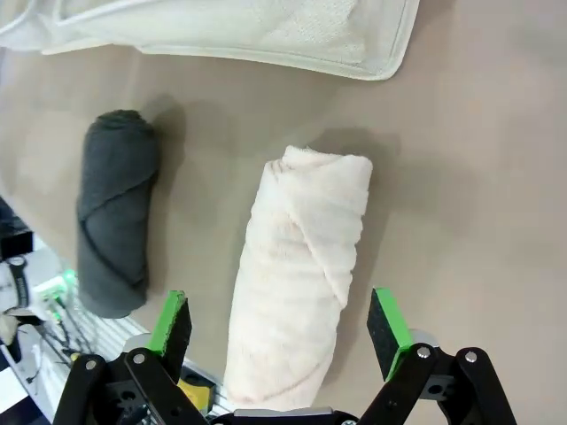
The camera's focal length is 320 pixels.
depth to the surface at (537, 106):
16.5cm
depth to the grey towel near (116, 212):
25.9cm
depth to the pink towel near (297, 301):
19.3cm
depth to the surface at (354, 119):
22.2cm
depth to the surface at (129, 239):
27.9cm
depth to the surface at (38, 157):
42.2cm
